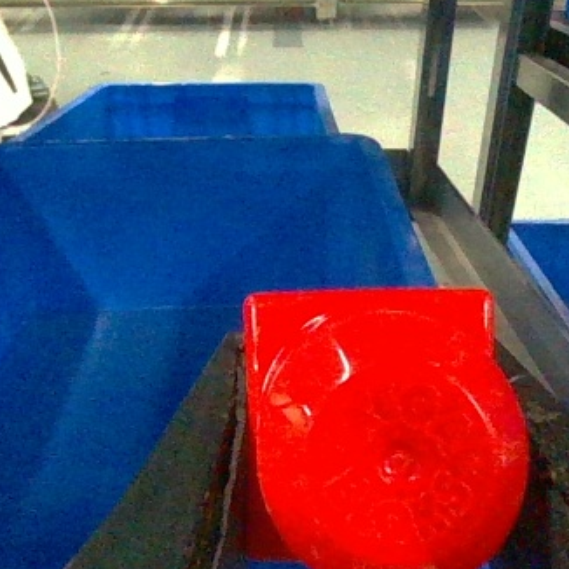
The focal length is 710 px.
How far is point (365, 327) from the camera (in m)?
0.077
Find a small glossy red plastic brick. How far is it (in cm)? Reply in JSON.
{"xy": [376, 442], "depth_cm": 7.0}
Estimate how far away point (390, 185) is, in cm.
51.7
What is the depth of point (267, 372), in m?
0.075
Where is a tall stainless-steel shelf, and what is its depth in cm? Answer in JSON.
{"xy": [524, 75], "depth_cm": 93.5}
